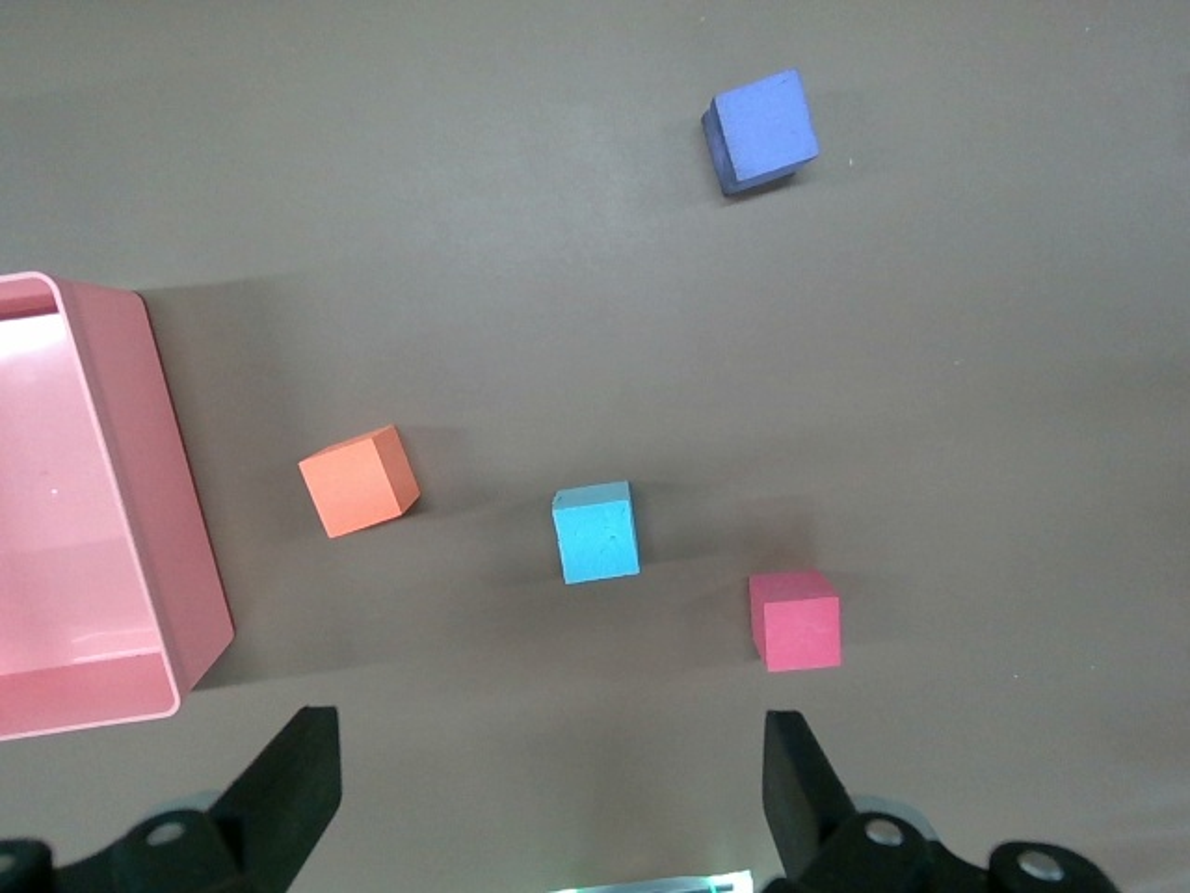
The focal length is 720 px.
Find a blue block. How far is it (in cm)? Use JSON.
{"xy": [757, 125], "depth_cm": 48.3}
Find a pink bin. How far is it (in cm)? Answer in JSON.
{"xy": [114, 605], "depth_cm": 61.2}
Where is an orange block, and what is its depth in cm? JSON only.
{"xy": [361, 484], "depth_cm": 53.3}
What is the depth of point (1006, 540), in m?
0.608
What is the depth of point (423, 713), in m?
0.639
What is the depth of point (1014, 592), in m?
0.618
